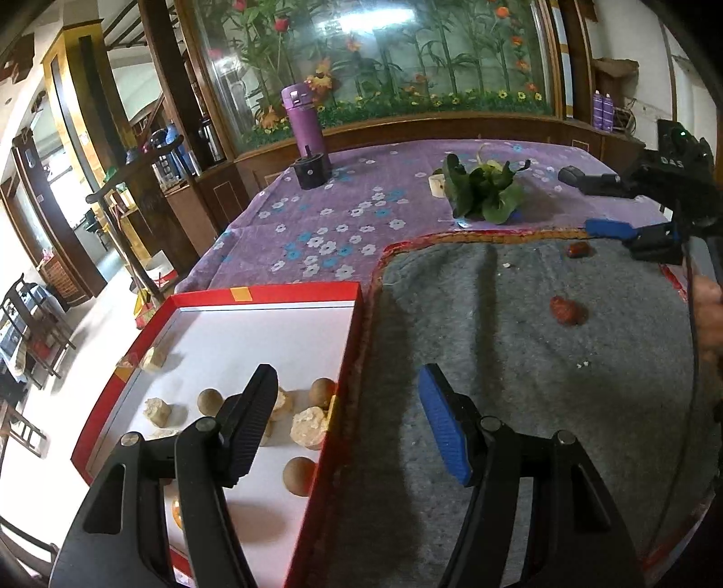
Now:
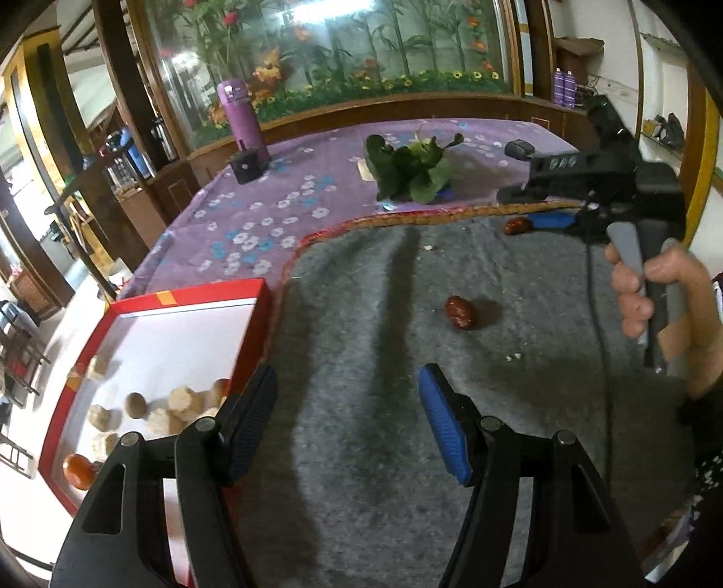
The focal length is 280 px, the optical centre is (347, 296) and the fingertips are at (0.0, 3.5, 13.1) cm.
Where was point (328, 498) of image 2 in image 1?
[435, 492]
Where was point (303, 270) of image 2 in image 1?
[395, 278]
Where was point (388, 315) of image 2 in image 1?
[481, 324]
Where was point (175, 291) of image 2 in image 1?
[252, 288]
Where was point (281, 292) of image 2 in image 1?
[372, 297]
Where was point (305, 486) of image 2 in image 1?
[413, 481]
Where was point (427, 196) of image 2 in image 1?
[499, 217]
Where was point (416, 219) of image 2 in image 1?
[493, 238]
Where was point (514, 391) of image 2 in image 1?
[585, 394]
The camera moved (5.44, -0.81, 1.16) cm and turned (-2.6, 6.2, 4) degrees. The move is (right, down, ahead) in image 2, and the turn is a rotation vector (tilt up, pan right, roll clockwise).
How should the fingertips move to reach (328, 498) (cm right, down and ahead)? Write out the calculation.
Same point in image 1: (435, 492)
Lens distortion: too large to triangulate
Estimated depth: about 12.5 cm
Right of the camera: about -1.0 cm
Down from the camera: about 11.2 cm
Offset = (right, down, depth) - fingertips = (-1.0, 11.2, 12.5) - (0.0, 3.5, 13.1) = (-1.0, 7.7, -0.6) cm
Would the fingertips close on that exact spot? no
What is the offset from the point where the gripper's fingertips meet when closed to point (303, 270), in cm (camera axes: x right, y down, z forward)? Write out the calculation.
Same point in image 1: (395, 278)
Lens distortion: small
Without the rotation = (395, 278) rotated by (2.6, -6.2, -4) degrees = (363, 263)
Shift in x = 363 - 303 = 60 px
Pixels from centre = 363 - 347 = 16 px
Depth = (focal length * move right - pixels from centre * move ahead) / shift = (280 * 5.44 - 16 * 1.16) / 60 = (1523.2 - 18.56) / 60 = 1504.64 / 60 = 25.1 cm
Right of the camera = (x - centre x) * depth / focal length = (303 - 347) * 25.1 / 280 = -3.9 cm
Down from the camera = (y - centre y) * depth / focal length = (270 - 296) * 25.1 / 280 = -2.3 cm
Offset = (right, down, depth) - fingertips = (-3.9, -2.3, 25.1) - (0.0, 3.5, 13.1) = (-3.9, -5.8, 12.0) cm
Would the fingertips close on that exact spot? no
